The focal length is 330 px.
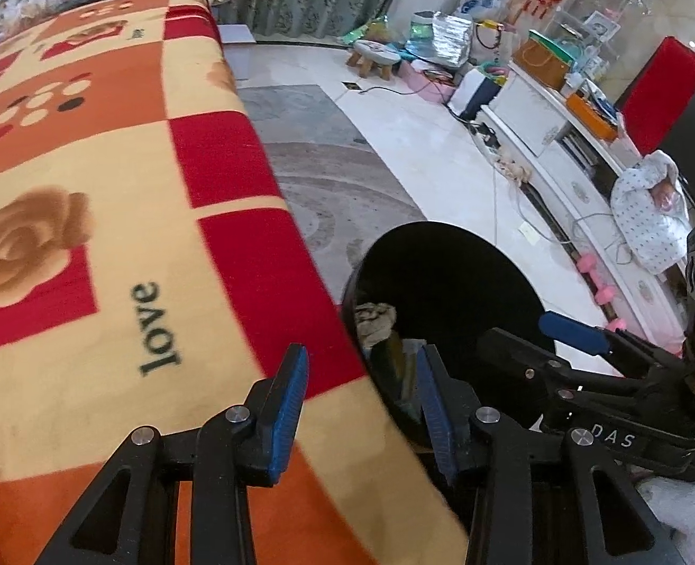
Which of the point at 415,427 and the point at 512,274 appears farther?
the point at 512,274

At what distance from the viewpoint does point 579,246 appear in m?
1.211

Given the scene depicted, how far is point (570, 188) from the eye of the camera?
1189mm

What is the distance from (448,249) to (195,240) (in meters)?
0.228

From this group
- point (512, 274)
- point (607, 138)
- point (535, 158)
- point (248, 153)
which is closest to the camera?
point (248, 153)

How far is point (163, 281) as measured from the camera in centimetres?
17.4

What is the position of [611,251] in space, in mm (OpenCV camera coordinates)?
(1139, -130, 1066)

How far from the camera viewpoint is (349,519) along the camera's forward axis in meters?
0.137

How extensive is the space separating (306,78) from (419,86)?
641 millimetres

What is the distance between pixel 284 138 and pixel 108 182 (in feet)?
3.075

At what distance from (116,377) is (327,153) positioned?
1034mm

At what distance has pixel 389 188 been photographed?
104.5 cm

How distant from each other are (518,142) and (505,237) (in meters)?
0.618

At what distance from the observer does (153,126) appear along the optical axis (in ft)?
0.771

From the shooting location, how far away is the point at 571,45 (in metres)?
1.039

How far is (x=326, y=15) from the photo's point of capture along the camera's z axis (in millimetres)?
1615

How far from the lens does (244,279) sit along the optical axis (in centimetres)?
19.2

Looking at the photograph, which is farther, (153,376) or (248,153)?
(248,153)

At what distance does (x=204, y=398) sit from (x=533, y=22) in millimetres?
2235

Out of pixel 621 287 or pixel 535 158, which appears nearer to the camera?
pixel 621 287

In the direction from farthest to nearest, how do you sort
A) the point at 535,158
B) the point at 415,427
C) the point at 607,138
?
1. the point at 535,158
2. the point at 607,138
3. the point at 415,427

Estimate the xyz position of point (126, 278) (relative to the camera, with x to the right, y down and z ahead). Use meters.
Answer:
(-0.136, -0.002, 0.166)

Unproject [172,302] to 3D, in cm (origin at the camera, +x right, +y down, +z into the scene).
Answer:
(-10.2, 1.2, 17.0)
